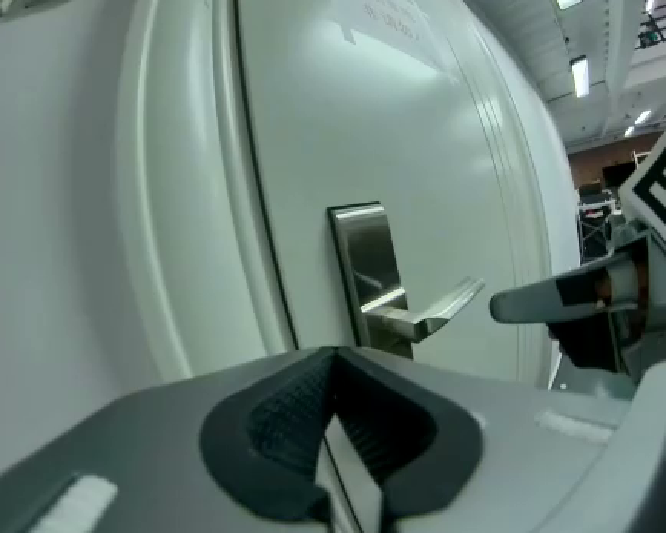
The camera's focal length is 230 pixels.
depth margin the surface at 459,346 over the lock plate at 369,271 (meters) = 0.110
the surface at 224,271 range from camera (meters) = 0.163
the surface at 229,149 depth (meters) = 0.166
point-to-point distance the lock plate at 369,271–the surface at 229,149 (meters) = 0.168
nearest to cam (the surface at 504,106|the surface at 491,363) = surface at 491,363
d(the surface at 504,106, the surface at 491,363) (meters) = 0.789
